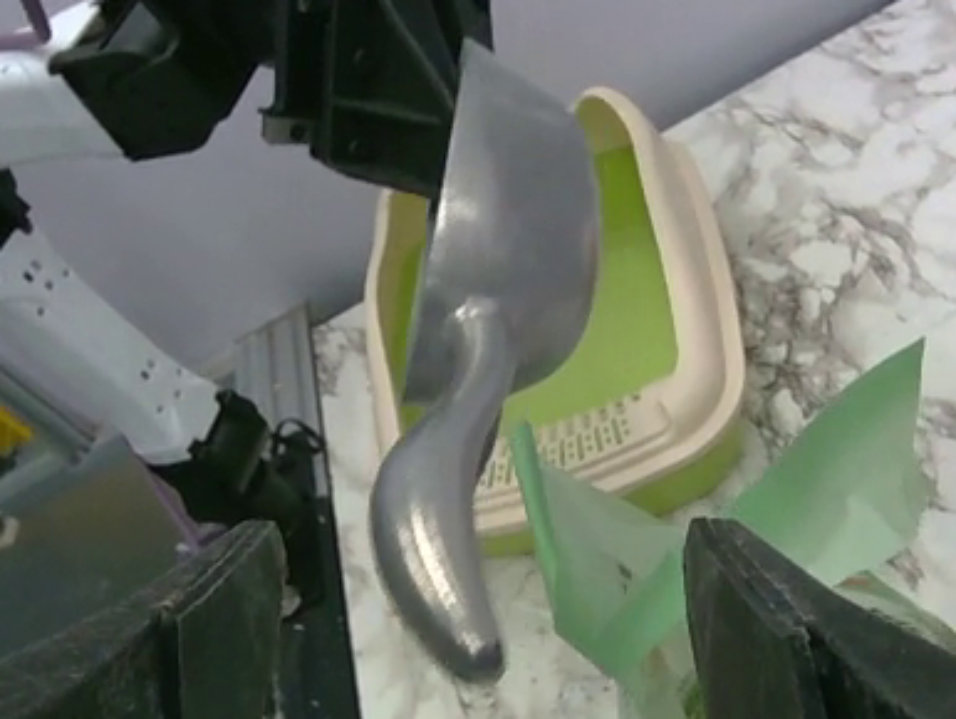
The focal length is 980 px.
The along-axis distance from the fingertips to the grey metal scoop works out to 3 in.
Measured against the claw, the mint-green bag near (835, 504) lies right.
